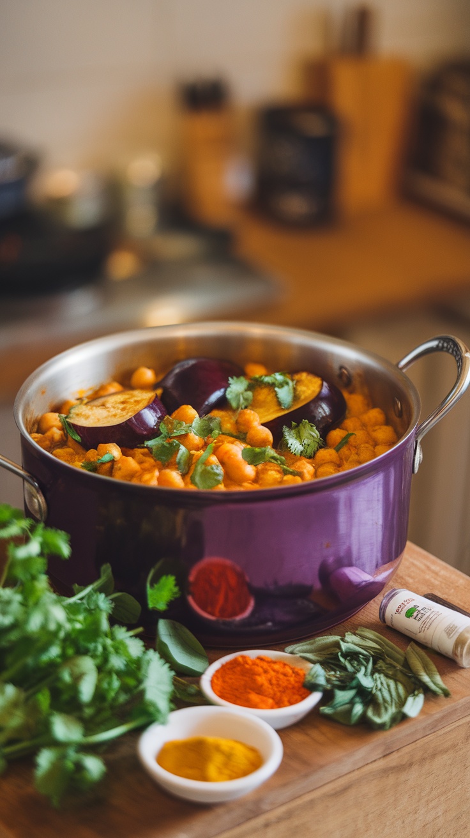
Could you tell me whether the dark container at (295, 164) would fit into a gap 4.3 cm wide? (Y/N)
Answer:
N.
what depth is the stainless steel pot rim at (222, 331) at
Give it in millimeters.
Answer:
The depth is 897 mm.
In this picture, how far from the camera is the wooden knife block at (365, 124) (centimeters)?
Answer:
It's 176.3 cm away.
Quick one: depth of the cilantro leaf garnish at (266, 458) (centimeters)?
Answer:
About 77.0 cm from the camera.
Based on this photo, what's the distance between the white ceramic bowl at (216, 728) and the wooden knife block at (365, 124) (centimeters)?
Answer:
approx 122.8 cm
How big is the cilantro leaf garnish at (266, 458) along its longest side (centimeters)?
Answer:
Around 3.5 cm long.
